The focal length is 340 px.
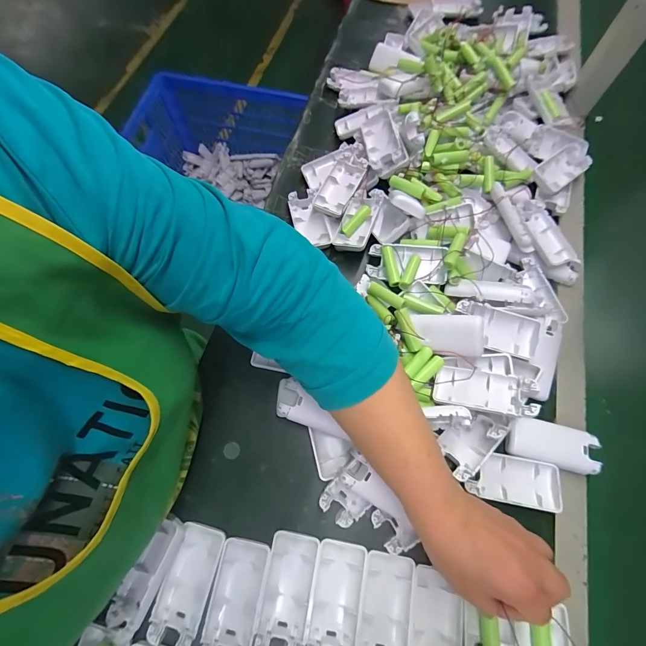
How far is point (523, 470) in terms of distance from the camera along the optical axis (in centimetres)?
36.0

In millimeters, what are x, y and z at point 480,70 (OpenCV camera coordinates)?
(241, -385, 522)

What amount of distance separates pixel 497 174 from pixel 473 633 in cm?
52.1

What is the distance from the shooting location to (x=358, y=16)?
720 mm

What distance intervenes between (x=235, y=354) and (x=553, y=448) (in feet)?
1.192

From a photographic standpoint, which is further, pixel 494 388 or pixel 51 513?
pixel 494 388

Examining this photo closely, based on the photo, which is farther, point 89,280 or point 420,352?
point 420,352

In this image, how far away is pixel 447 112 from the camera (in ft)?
1.647

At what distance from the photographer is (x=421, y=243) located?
0.424 m

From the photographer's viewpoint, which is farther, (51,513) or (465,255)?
(465,255)

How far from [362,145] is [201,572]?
0.558m

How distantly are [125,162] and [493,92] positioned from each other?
56.5 cm

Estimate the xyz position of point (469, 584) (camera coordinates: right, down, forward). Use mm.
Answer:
(118, 210, 275)

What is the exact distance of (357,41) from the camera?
0.664 meters

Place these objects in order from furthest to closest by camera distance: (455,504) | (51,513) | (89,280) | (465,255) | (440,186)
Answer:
1. (440,186)
2. (465,255)
3. (455,504)
4. (51,513)
5. (89,280)

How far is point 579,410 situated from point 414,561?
0.835ft

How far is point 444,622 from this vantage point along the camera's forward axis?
0.314m

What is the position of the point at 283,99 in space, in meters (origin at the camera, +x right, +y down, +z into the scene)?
(-0.131, -0.737, 1.130)

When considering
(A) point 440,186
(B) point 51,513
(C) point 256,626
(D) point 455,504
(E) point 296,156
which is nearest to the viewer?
(B) point 51,513

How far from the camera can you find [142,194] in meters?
0.204

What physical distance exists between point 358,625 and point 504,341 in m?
0.313

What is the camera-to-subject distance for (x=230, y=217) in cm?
24.8

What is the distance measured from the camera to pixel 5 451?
0.186 metres
